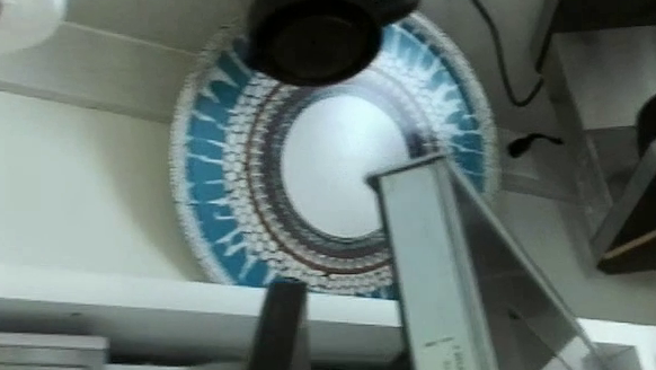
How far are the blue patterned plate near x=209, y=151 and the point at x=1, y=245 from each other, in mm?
225 mm
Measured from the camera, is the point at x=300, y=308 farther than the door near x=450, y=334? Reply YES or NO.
NO
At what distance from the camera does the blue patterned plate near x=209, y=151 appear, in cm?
89.8 cm
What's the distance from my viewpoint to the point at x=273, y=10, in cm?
75.4 cm
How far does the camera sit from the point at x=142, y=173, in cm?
92.8 cm
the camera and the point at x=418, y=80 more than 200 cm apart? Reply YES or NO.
NO
